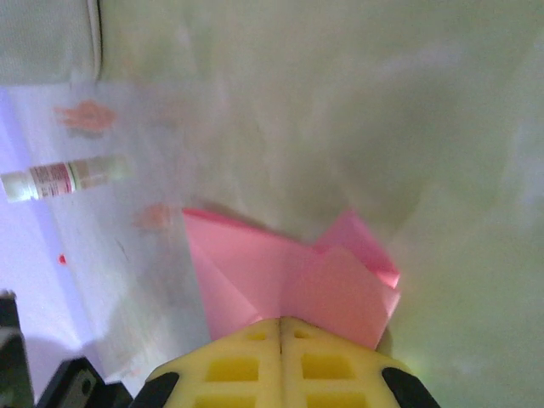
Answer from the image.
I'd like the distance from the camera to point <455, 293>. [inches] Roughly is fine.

2 in

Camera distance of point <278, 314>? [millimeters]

94 mm

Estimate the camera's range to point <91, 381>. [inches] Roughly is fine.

6 in

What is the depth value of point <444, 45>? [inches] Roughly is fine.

2 in

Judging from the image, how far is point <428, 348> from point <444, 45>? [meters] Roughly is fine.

0.05 m

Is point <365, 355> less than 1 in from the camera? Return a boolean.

False

